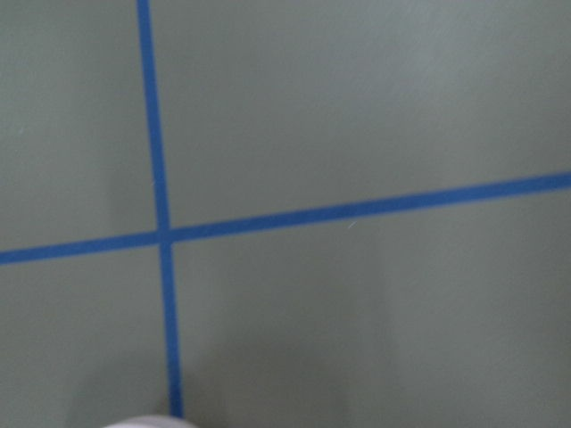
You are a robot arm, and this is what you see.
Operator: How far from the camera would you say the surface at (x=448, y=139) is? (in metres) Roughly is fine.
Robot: 0.26 metres.
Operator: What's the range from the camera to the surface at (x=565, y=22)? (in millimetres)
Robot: 252 millimetres.
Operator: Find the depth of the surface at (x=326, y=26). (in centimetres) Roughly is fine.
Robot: 28 centimetres.
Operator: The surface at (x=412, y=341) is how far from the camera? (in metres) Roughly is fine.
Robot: 0.25 metres.
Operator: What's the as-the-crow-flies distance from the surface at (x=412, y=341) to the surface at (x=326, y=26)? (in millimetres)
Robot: 212 millimetres.
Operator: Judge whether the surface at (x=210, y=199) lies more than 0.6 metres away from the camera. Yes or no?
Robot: No.
